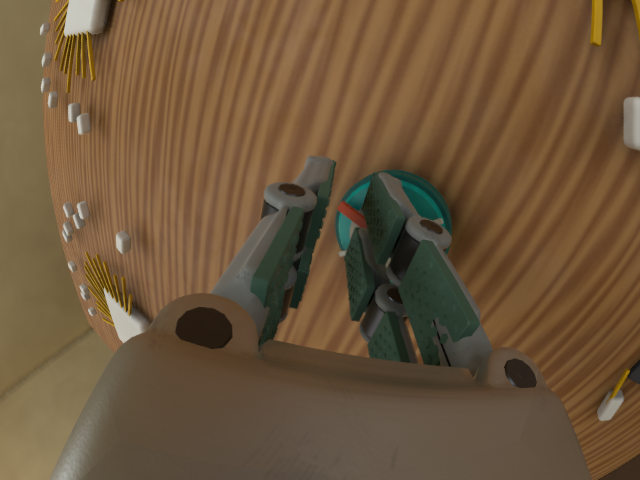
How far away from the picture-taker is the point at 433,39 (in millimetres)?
127

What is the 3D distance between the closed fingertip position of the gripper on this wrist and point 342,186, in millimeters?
66

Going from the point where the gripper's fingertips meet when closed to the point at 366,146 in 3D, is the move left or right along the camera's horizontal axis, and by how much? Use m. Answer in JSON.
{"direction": "right", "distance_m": 0.019}

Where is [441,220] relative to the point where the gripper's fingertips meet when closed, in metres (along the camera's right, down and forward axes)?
(0.052, -0.006, 0.011)

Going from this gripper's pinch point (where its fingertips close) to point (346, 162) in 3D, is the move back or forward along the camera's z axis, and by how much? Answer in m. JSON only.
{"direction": "forward", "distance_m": 0.050}

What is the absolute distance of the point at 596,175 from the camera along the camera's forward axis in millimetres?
112

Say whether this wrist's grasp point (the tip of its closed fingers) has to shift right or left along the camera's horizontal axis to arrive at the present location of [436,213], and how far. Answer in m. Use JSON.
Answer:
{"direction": "right", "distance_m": 0.051}

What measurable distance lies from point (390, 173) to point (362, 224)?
0.102ft

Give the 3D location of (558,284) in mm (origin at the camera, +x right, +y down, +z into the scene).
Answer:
(152, 28, 144)

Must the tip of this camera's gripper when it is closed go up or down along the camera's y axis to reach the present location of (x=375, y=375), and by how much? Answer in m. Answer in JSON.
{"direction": "down", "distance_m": 0.025}

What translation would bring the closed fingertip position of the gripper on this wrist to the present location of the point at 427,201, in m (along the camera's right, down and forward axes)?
(0.046, -0.016, 0.015)

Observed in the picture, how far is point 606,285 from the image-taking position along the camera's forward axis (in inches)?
4.99

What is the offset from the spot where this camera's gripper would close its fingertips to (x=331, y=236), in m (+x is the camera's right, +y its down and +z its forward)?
(-0.001, 0.002, 0.077)

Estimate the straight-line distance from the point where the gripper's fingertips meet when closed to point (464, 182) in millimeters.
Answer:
82

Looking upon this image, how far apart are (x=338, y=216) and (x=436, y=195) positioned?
5.8 centimetres

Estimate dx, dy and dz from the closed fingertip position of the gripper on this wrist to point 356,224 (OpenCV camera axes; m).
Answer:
(0.011, -0.004, 0.033)

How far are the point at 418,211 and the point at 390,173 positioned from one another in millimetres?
25

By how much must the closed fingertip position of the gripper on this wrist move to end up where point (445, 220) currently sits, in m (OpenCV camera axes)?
(0.057, -0.006, 0.018)

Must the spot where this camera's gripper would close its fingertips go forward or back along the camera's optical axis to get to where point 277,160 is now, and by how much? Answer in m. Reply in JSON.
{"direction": "forward", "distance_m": 0.071}

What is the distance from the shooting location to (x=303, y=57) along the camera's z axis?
6.36 inches
